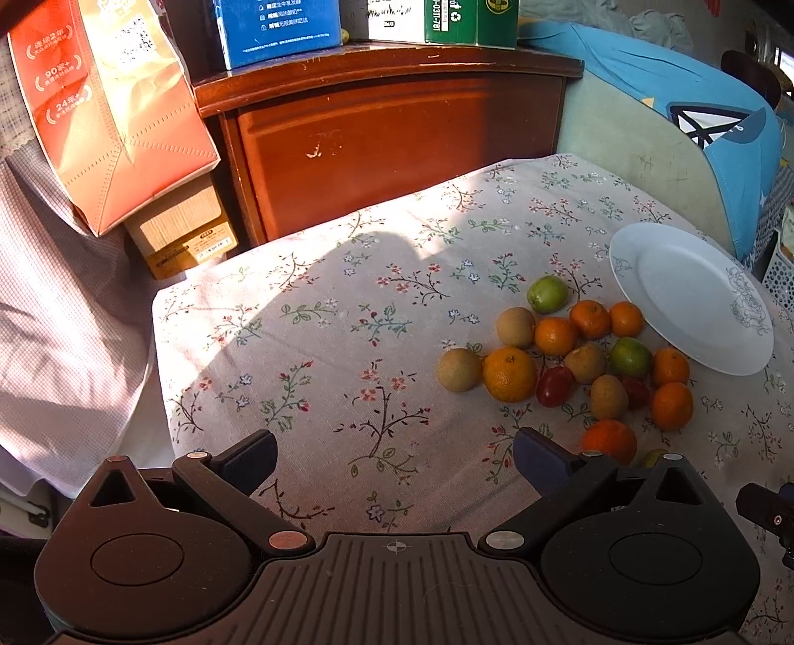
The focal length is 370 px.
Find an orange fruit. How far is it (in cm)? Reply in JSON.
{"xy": [508, 370], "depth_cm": 20.7}
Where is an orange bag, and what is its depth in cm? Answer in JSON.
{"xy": [122, 133], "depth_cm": 24.0}
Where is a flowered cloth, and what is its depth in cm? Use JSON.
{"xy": [315, 337], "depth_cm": 26.1}
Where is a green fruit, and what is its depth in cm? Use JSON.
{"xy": [547, 296], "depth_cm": 25.8}
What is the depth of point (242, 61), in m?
0.276
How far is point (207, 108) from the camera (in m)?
0.225
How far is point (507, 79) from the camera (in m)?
0.349
